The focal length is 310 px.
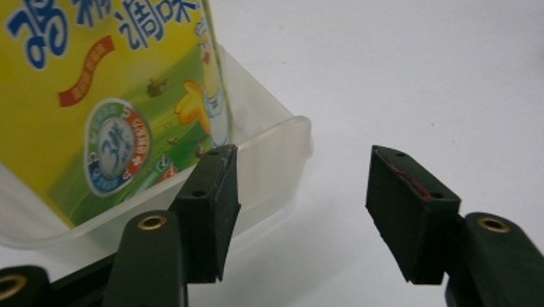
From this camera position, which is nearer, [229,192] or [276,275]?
[229,192]

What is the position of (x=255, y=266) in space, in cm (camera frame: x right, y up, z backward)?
(-1.0, -6.8, -18.4)

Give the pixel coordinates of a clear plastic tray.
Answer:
[272,152]

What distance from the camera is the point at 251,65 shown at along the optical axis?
0.312m

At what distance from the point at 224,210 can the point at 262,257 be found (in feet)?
0.375

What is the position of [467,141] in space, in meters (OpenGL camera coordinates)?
(0.161, 0.010, -0.248)

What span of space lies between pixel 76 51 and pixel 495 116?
31.2 centimetres

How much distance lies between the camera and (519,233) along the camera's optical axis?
63 millimetres

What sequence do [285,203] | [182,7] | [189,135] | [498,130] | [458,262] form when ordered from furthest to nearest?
[498,130], [285,203], [189,135], [182,7], [458,262]

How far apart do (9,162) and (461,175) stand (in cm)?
26.5

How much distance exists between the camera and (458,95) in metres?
0.284

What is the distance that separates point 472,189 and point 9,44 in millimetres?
268

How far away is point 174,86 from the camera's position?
152mm

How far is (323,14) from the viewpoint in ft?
1.242

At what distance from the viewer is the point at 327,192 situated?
8.56 inches

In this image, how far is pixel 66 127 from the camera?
121 mm

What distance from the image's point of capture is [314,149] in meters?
0.242

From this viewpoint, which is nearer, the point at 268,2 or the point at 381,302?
the point at 381,302
